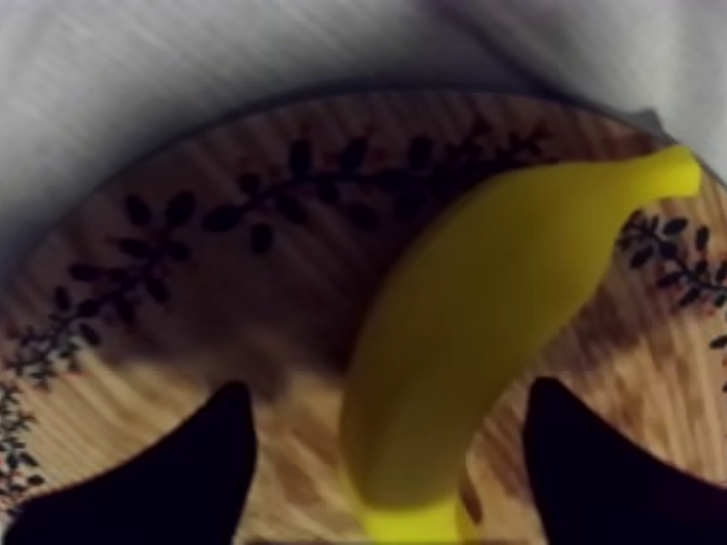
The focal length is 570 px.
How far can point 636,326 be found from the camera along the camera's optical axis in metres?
0.141

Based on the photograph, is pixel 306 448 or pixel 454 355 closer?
pixel 454 355

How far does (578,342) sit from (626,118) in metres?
0.062

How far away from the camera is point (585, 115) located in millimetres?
111

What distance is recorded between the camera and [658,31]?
0.110 m

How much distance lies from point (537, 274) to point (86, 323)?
106mm

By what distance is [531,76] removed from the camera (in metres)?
0.116

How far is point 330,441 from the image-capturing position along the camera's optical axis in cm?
15.8

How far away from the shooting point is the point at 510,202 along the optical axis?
4.02 inches

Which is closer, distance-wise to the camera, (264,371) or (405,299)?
(405,299)

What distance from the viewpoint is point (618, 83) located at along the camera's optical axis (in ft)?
0.382

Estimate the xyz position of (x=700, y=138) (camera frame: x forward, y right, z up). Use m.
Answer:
(0.123, 0.086, 0.035)

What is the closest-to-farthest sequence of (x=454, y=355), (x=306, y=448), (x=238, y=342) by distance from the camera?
(x=454, y=355) < (x=238, y=342) < (x=306, y=448)

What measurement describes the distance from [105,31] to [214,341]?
0.256 ft

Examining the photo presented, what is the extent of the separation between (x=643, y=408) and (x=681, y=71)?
102 millimetres

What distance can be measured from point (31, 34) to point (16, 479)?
135 mm

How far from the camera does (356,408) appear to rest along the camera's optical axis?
0.118m

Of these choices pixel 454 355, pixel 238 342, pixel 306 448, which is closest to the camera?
pixel 454 355

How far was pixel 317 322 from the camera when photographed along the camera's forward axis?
13.7cm

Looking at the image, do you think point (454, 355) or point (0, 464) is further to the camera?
point (0, 464)

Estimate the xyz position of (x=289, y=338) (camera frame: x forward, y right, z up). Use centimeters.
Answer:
(13.8, -1.8, -1.6)

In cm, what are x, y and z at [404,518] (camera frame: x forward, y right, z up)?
(12.3, 0.9, -5.7)

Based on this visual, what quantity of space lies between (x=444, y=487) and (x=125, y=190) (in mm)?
95
